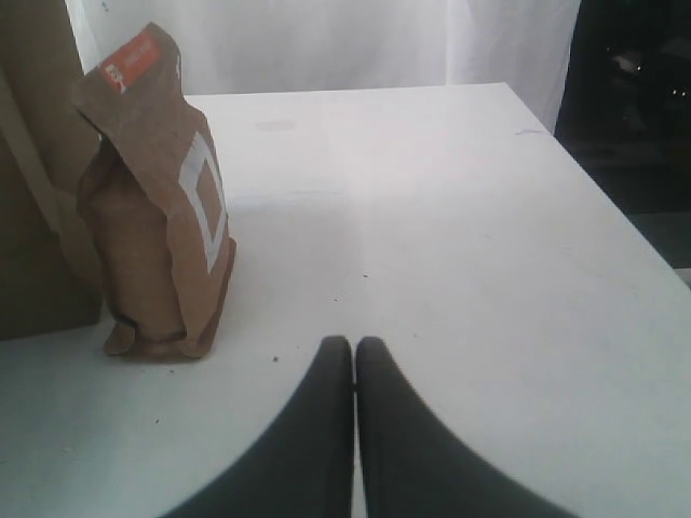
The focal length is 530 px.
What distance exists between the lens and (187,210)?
29.8 centimetres

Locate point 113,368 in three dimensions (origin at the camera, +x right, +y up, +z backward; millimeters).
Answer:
(-144, -82, -335)

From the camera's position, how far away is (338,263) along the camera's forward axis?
0.417 meters

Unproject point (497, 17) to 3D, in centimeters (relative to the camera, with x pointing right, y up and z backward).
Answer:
(21.3, 30.7, -74.8)

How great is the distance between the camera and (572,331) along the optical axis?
355mm

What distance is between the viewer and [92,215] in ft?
0.922

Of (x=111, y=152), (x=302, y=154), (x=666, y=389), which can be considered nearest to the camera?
(x=111, y=152)

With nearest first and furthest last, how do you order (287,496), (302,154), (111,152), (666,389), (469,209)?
(287,496), (111,152), (666,389), (469,209), (302,154)

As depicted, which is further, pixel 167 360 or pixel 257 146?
pixel 257 146

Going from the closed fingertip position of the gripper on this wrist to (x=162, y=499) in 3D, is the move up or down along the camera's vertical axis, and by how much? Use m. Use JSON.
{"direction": "down", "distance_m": 0.098}

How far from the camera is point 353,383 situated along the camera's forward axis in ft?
0.323

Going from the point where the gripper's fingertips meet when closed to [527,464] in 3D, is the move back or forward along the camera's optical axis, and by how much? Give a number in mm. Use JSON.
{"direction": "forward", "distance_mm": 158}

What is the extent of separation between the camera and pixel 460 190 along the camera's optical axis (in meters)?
0.506

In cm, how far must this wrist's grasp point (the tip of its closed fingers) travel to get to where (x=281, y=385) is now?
21.3

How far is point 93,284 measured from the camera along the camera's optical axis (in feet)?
1.234

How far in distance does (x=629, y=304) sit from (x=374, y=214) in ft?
0.691

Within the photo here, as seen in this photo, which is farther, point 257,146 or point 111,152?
point 257,146

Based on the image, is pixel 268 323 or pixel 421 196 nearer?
pixel 268 323

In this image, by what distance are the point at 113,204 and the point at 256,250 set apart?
0.538 feet

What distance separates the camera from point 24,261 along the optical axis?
0.322m

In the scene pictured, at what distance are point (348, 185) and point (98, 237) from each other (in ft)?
0.885

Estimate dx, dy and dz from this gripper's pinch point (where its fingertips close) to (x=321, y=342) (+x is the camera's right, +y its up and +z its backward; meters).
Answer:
(-0.014, -0.035, -0.221)

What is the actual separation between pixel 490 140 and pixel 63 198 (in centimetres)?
43.3

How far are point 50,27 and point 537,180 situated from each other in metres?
0.421

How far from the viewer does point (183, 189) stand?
29.7cm

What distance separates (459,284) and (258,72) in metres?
0.519

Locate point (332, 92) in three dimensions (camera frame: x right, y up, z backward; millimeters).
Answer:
(-16, 197, -721)
